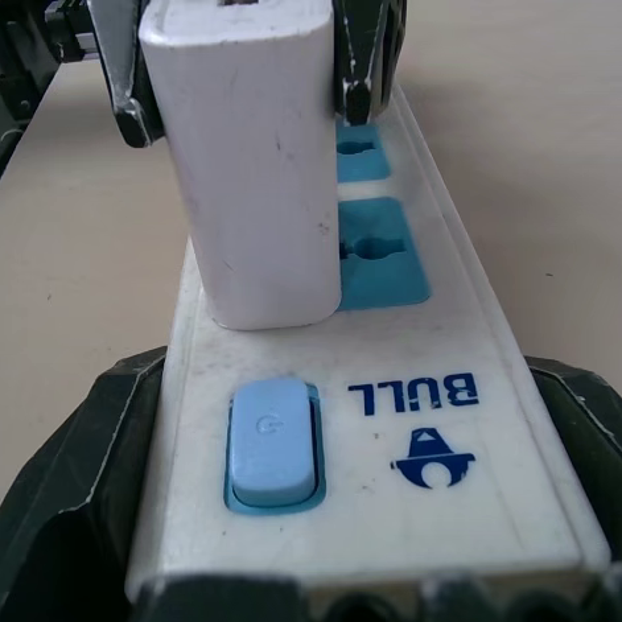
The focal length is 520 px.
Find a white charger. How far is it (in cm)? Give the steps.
Pixel: (254, 173)
Opposite edges: (174, 165), (336, 161)
Span in the image = sqrt((336 - 174)^2 + (165 - 161)^2) = 162 px
Physical span ≈ 2.2 cm
Distance from the camera = focal length * physical span / span in the image = 520 * 2.2 / 162 = 7.1 cm
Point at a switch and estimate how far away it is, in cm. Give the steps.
Pixel: (271, 444)
Opposite edges: (274, 378), (274, 513)
Span in the image = 513 - 378 = 135 px
Physical span ≈ 1.8 cm
Distance from the camera = focal length * physical span / span in the image = 520 * 1.8 / 135 = 6.9 cm
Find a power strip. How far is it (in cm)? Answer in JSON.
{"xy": [407, 398], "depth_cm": 7.3}
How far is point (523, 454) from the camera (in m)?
0.066
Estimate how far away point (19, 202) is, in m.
0.194
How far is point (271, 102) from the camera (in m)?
0.064
